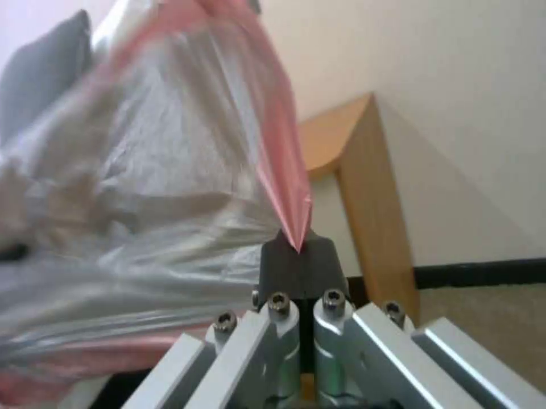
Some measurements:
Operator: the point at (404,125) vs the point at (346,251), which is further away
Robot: The point at (404,125)
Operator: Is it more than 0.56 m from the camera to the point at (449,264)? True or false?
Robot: True
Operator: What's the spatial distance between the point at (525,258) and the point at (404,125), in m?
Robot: 0.382 m
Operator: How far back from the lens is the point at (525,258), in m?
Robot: 0.665 m
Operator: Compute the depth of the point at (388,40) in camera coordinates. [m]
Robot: 0.623 m
